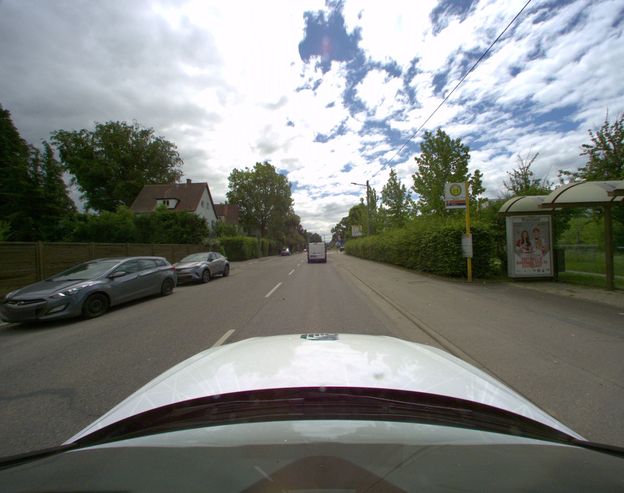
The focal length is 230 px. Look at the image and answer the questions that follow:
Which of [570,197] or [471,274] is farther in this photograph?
[471,274]

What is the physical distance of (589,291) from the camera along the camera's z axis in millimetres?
5982

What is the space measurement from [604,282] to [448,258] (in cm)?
381

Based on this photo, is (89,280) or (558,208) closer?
(89,280)

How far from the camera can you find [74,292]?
552 centimetres

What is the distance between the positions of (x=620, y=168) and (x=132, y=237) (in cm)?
3188

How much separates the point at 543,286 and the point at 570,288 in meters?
0.61

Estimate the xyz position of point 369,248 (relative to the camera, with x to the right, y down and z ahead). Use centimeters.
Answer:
(512, 33, 2242)

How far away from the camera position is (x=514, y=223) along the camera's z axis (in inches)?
303

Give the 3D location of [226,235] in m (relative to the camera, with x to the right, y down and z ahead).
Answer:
(-14.01, -1.55, 36.30)

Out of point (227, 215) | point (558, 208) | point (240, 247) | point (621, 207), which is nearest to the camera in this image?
point (558, 208)

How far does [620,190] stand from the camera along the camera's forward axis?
4717mm

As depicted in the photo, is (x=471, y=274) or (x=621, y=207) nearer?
(x=471, y=274)

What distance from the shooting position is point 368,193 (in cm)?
2819

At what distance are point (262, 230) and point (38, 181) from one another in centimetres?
4137

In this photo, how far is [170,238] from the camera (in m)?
19.3

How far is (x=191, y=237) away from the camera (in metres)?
20.3

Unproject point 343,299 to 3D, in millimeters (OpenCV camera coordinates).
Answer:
(785, 1544, 6683)

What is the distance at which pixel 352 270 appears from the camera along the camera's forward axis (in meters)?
13.5

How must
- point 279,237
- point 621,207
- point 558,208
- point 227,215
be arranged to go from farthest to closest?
point 279,237 → point 227,215 → point 621,207 → point 558,208

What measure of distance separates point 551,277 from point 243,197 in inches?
2290

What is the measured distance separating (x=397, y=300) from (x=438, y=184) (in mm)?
9414

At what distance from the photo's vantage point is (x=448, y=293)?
6.58 meters
